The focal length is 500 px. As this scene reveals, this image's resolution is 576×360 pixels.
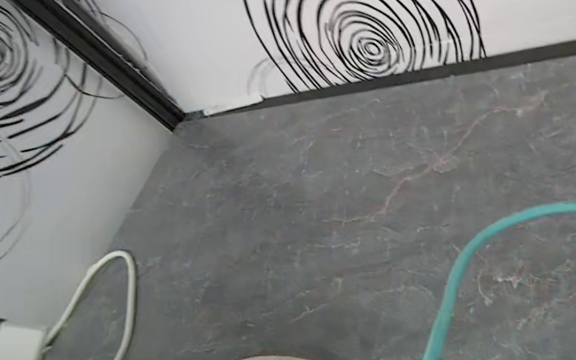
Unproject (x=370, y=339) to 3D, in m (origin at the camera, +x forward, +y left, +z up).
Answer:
(0.422, -0.072, -0.129)

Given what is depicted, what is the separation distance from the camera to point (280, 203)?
0.60 meters

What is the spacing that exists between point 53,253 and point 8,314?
0.09 meters

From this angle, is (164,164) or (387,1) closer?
(387,1)

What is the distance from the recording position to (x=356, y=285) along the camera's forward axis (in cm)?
46.1

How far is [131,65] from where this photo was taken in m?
0.89

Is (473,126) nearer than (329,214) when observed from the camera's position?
Yes

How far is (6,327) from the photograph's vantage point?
292 mm

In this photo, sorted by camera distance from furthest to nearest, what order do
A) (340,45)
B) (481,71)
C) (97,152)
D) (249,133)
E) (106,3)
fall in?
1. (97,152)
2. (106,3)
3. (249,133)
4. (340,45)
5. (481,71)

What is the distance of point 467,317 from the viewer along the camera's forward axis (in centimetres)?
37.0

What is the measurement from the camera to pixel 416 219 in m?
0.46

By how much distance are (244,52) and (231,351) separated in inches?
15.81

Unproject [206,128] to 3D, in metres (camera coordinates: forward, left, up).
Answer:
(0.817, 0.113, 0.073)

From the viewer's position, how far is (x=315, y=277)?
1.649ft

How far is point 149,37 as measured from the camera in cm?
83.5

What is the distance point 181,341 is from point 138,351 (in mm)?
66

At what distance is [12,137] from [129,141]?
0.514 feet

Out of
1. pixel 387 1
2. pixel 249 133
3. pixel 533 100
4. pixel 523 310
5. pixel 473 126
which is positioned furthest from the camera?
pixel 249 133

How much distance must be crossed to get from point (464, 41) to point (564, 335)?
1.132 ft

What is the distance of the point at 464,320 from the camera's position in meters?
0.37

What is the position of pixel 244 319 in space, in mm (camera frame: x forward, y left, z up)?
(535, 38, -134)

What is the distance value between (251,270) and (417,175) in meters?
0.21

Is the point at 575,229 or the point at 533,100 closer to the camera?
the point at 575,229
